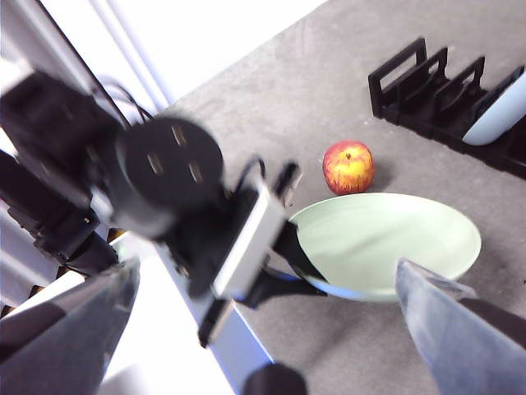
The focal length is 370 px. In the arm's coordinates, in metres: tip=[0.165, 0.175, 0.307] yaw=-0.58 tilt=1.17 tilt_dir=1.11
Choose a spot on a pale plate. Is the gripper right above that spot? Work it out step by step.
Pale plate: pixel (497, 111)
Where the gripper would land: below the image
Gap right in the image ≈ 0.205 m
Gap up in the image ≈ 0.264 m
Image right, in the arm's axes = (cos(yaw), sin(yaw)) = (cos(-0.58), sin(-0.58)) = (0.836, -0.548)
Image up, in the arm's axes = (-sin(yaw), cos(yaw)) = (0.548, 0.836)
Move = gap right · image right + gap up · image up = 0.205 · (0.836, -0.548) + 0.264 · (0.548, 0.836) = (0.316, 0.108) m
New position = tip + move = (0.165, 0.175) + (0.316, 0.108) = (0.481, 0.283) m
Distance to move = √(0.316² + 0.108²) = 0.334 m
Lined up (within 0.02 m)? 0.334 ≥ 0.02, so no
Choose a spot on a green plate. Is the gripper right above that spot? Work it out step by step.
Green plate: pixel (387, 234)
Where the gripper would land: below the image
Gap right in the image ≈ 0.071 m
Gap up in the image ≈ 0.167 m
Image right, in the arm's axes = (cos(yaw), sin(yaw)) = (cos(-0.58), sin(-0.58)) = (0.836, -0.548)
Image up, in the arm's axes = (-sin(yaw), cos(yaw)) = (0.548, 0.836)
Move = gap right · image right + gap up · image up = 0.071 · (0.836, -0.548) + 0.167 · (0.548, 0.836) = (0.151, 0.101) m
New position = tip + move = (0.165, 0.175) + (0.151, 0.101) = (0.316, 0.276) m
Distance to move = √(0.151² + 0.101²) = 0.182 m
Lined up (within 0.02 m)? 0.182 ≥ 0.02, so no
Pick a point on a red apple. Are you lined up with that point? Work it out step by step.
Red apple: pixel (348, 165)
Where the gripper would land: below the image
Gap right in the image ≈ 0.048 m
Gap up in the image ≈ 0.299 m
Image right, in the arm's axes = (cos(yaw), sin(yaw)) = (cos(-0.58), sin(-0.58)) = (0.836, -0.548)
Image up, in the arm's axes = (-sin(yaw), cos(yaw)) = (0.548, 0.836)
Move = gap right · image right + gap up · image up = 0.048 · (0.836, -0.548) + 0.299 · (0.548, 0.836) = (0.204, 0.224) m
New position = tip + move = (0.165, 0.175) + (0.204, 0.224) = (0.369, 0.399) m
Distance to move = √(0.204² + 0.224²) = 0.303 m
Lined up (within 0.02 m)? 0.303 ≥ 0.02, so no
